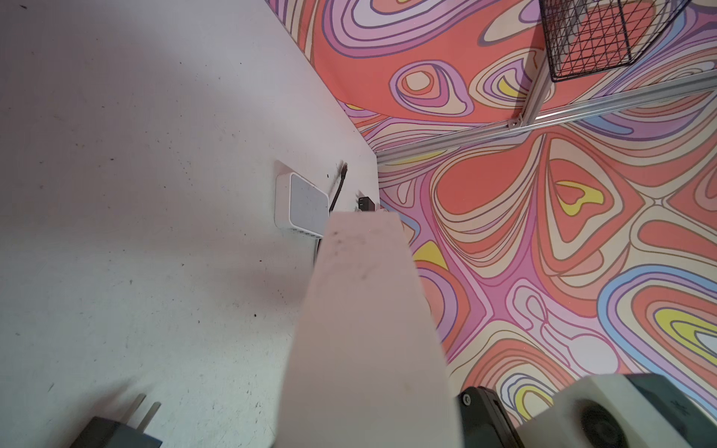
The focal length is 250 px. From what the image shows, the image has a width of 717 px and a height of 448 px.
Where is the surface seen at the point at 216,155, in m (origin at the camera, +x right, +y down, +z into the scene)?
(-0.144, -0.060, 0.249)

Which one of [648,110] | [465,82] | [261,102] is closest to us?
[261,102]

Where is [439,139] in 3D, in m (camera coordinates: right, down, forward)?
(0.256, -0.244, 0.814)

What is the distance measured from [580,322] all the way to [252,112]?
0.81 metres

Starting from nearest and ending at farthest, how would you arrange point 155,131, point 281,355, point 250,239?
point 155,131
point 250,239
point 281,355

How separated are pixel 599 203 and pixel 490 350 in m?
0.45

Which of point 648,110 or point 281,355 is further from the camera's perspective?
point 648,110

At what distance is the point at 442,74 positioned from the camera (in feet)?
1.88

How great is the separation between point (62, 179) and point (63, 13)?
100mm

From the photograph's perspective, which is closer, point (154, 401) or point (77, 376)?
point (77, 376)

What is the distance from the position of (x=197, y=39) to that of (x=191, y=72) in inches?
1.50

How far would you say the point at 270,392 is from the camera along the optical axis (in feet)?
0.91

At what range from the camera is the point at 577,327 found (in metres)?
0.61

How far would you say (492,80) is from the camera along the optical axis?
602 mm

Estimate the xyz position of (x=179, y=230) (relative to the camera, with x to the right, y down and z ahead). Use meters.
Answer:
(-0.150, 0.008, 0.206)

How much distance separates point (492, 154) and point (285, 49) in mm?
639

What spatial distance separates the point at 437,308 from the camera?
73.5 cm

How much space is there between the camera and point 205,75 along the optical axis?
0.25 metres

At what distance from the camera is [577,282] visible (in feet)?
2.06

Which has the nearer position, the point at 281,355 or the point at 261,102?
the point at 281,355

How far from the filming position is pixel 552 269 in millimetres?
650

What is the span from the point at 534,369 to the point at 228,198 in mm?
772

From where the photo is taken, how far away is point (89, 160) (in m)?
0.16
